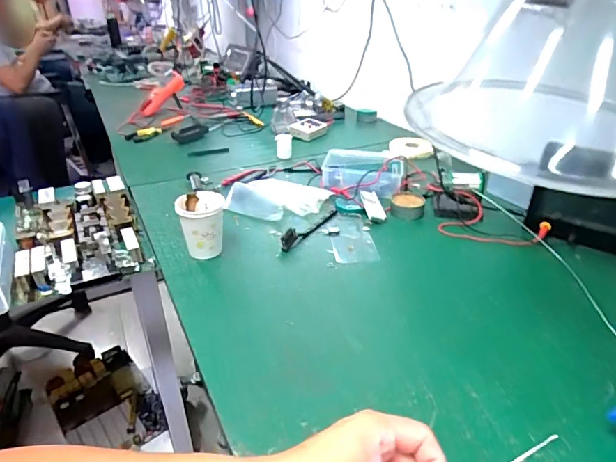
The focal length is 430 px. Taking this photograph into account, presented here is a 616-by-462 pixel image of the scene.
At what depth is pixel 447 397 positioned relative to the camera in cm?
46.8

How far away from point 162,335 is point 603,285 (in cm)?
78.0

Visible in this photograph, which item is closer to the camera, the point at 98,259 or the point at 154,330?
the point at 98,259

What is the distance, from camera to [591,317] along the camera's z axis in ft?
1.879

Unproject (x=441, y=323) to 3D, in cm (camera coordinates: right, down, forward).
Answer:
(17.2, 11.9, 55.9)

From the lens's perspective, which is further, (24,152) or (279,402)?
(24,152)

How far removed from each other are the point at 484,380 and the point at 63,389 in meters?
1.090

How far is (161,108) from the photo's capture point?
4.585 ft

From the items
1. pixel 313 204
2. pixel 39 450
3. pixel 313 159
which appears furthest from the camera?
pixel 313 159

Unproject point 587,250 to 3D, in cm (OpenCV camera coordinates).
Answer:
(46.4, 3.2, 72.2)

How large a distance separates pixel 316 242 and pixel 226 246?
0.153 meters

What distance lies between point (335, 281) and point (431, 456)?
0.365 metres

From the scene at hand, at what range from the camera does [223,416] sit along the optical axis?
0.452 meters

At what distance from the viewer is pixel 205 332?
1.839ft

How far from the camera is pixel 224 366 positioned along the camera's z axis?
51.2cm

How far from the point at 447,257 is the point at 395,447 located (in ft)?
1.436

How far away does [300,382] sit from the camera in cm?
49.1

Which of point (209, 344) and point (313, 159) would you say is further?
point (313, 159)

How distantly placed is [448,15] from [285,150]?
1.841 ft

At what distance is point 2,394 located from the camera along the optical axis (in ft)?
3.234

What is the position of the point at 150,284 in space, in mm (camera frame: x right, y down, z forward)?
(-301, 102, 831)

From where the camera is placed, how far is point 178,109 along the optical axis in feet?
4.525

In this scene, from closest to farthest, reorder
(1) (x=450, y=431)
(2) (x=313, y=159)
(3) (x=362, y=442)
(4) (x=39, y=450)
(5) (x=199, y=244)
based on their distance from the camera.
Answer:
(3) (x=362, y=442) → (4) (x=39, y=450) → (1) (x=450, y=431) → (5) (x=199, y=244) → (2) (x=313, y=159)
